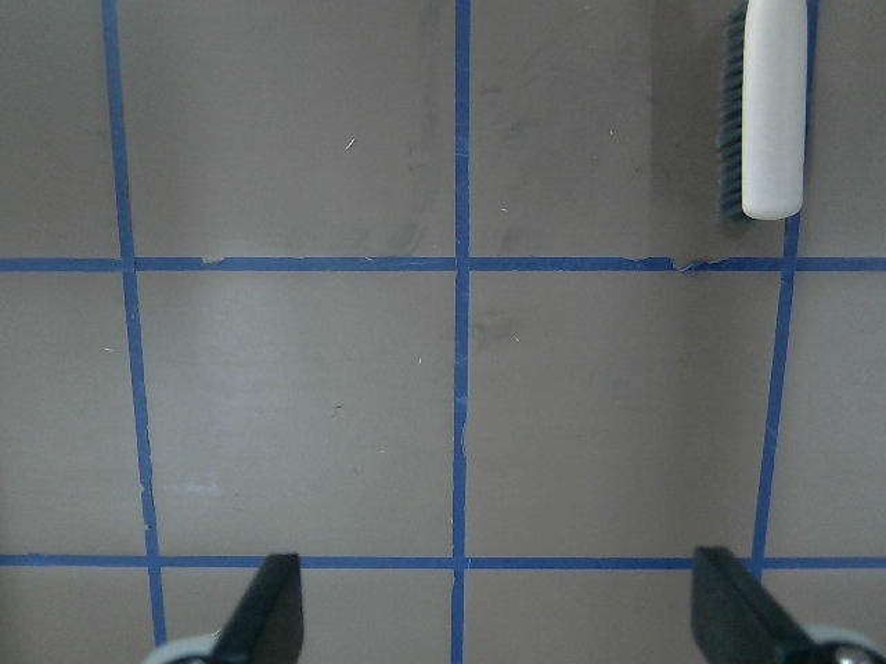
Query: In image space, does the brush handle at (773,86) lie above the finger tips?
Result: Yes.
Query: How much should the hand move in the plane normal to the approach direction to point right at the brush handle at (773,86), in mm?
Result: Move the gripper 182 mm right and 182 mm up.
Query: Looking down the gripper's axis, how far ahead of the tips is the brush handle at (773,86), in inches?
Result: About 9.7 in along the axis.
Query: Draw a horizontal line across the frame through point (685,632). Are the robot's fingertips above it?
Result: Yes.
